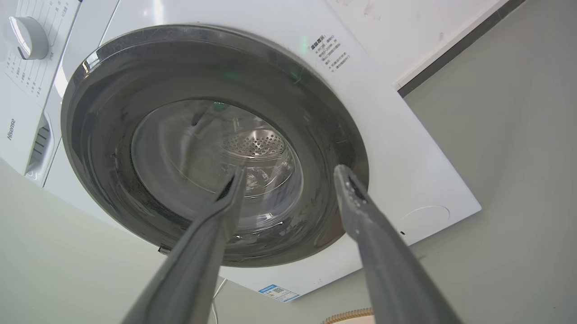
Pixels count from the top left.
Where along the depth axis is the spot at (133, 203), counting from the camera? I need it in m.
0.432 m.
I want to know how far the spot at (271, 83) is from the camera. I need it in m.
0.285 m.
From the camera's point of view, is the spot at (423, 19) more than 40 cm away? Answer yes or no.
Yes.
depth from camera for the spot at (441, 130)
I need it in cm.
68.9 cm.
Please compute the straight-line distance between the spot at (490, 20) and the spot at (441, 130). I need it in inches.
17.1 in.
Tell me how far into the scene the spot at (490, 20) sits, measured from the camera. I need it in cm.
71.1 cm.
